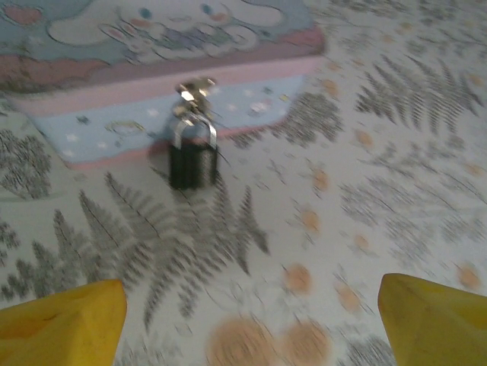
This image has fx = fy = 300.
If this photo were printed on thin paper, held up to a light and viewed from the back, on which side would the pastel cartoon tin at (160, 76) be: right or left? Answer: Right.
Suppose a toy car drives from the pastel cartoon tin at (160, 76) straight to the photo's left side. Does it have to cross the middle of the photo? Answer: No.
